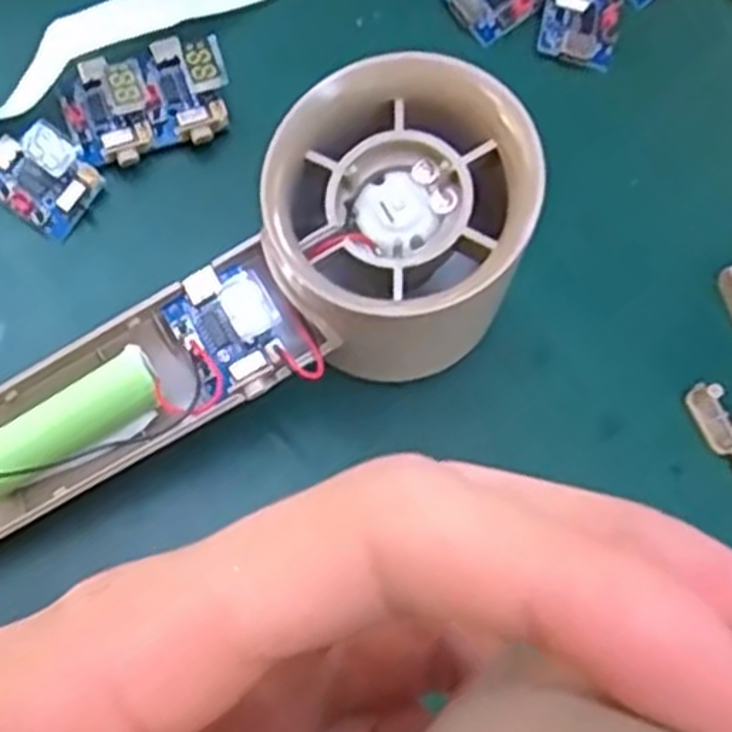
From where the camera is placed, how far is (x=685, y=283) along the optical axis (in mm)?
273

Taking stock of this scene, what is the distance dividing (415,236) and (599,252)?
0.08m

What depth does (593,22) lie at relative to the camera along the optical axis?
29.3cm

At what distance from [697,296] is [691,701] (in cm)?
20.1

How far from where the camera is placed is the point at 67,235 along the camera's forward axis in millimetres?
252

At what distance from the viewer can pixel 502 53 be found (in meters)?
0.29

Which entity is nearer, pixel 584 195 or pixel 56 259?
pixel 56 259

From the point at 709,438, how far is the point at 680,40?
123mm

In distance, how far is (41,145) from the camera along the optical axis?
0.26 metres

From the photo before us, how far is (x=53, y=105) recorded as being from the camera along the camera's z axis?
0.843 feet

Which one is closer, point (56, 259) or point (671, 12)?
point (56, 259)

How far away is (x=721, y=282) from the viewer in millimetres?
271

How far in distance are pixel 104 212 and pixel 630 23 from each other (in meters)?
0.17

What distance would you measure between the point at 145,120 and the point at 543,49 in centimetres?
11.8

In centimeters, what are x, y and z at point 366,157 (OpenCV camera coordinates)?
(-0.1, -4.5, 21.2)

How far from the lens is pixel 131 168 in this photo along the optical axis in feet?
0.85

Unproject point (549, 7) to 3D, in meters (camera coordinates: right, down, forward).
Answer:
(0.050, -0.101, 0.292)

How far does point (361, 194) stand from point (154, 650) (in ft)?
0.44

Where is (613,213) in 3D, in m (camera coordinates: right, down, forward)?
(0.067, -0.041, 0.279)

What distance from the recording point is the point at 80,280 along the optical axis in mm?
252
